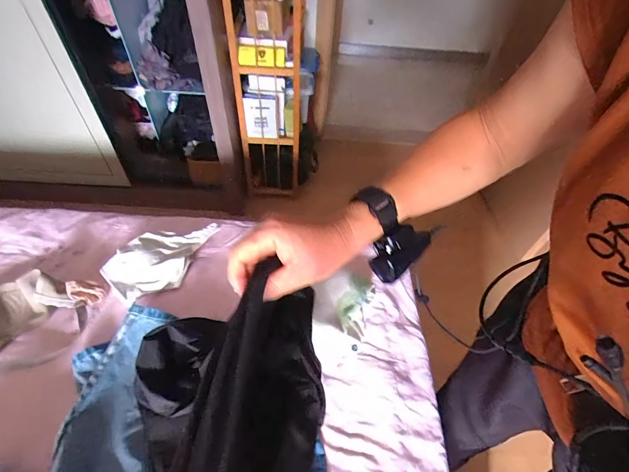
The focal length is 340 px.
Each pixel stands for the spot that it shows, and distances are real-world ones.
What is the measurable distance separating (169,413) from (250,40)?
1.106m

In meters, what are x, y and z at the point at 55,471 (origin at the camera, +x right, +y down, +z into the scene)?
(-0.345, 0.313, 0.451)

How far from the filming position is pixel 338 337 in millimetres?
629

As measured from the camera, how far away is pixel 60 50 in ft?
3.224

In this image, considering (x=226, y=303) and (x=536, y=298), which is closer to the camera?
(x=536, y=298)

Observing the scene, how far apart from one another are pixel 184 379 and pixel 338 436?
26.3 cm

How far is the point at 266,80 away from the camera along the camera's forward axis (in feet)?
4.005

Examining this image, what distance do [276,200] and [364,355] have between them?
3.543ft

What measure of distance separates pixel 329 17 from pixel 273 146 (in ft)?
2.335

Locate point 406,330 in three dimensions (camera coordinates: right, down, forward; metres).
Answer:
(0.193, 0.198, 0.710)

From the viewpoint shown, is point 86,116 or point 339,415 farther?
point 86,116

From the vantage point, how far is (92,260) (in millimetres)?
774

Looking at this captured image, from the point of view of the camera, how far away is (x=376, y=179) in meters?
1.928

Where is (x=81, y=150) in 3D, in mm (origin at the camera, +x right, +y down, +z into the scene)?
(-913, -335, 1326)

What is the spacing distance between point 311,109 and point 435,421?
4.683 ft

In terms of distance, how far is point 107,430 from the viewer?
0.513 m

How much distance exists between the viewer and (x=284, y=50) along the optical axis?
1158 millimetres

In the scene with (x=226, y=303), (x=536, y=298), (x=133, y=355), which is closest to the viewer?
(x=536, y=298)

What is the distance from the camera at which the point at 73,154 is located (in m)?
1.348

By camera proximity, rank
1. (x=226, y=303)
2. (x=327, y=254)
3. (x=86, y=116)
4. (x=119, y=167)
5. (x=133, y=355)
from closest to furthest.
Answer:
(x=327, y=254) → (x=133, y=355) → (x=226, y=303) → (x=86, y=116) → (x=119, y=167)

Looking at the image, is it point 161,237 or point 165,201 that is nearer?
point 161,237

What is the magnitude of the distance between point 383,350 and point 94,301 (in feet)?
1.908

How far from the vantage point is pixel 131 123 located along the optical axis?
1470 mm
